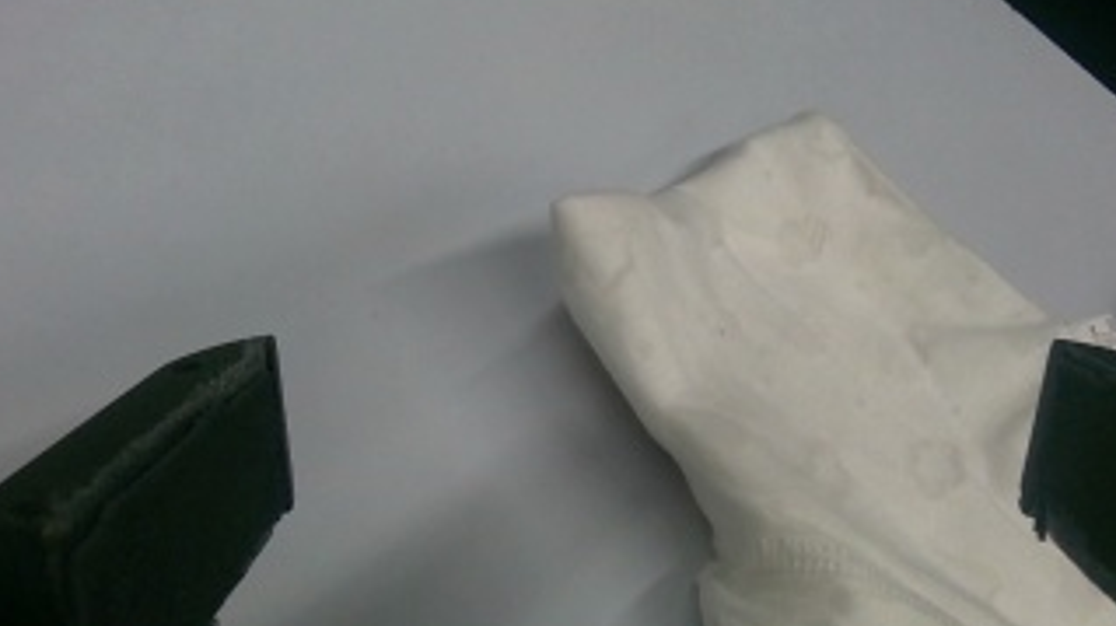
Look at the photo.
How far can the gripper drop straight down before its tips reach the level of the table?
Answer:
I'd estimate 5.8 cm.
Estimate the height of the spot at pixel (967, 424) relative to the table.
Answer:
Its height is 1.6 cm.
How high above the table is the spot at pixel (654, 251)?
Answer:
It's 3.3 cm up.
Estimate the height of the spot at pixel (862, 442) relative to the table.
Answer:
Its height is 1.6 cm.
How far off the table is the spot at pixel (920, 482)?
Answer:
Its height is 1.7 cm.
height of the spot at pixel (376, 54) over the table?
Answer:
Its height is 0.0 cm.
